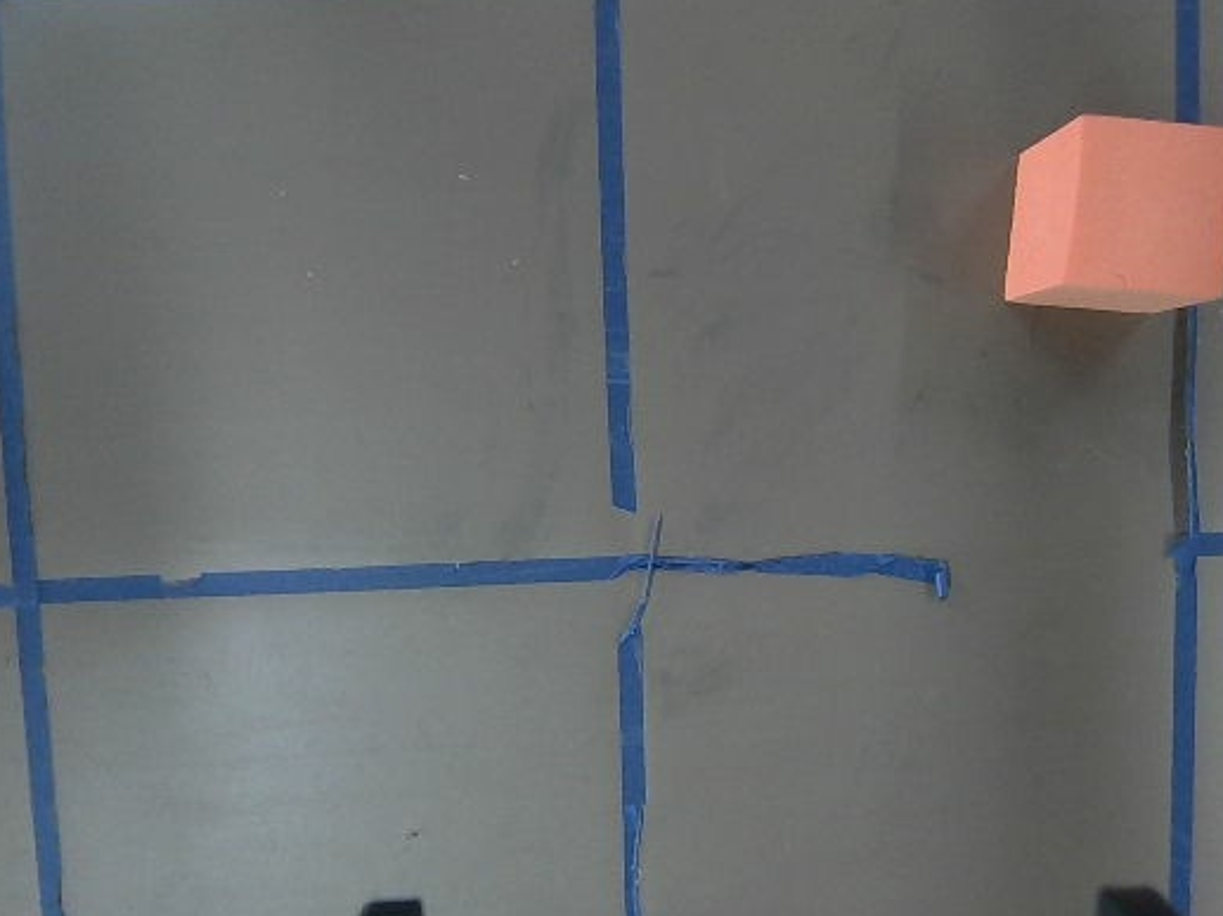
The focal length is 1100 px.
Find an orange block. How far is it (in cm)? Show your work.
Location: (1122, 200)
Edge pixels: (1115, 310), (1133, 119)
Apparent size = √((1133 − 1115)² + (310 − 119)²) = 192 px
True size ≈ 6.8 cm
Distance from the camera = focal length × true size / apparent size = 1100 × 6.8 / 192 = 39.0 cm
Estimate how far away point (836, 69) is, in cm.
43.4
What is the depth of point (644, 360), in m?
0.442
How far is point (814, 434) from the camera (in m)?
0.448
